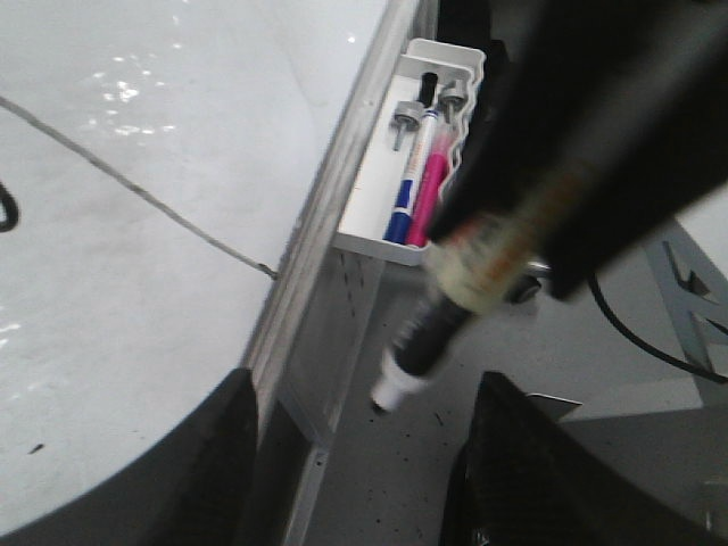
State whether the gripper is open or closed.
Mostly closed, holding an object

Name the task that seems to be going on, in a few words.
Moving a pen or marker

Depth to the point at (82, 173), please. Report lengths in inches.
about 8.3 in

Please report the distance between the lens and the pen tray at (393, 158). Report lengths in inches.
about 18.5 in

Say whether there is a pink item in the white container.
Yes, a bright pink marker-like item is in the white container.

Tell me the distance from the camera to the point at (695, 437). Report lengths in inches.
about 19.8 in

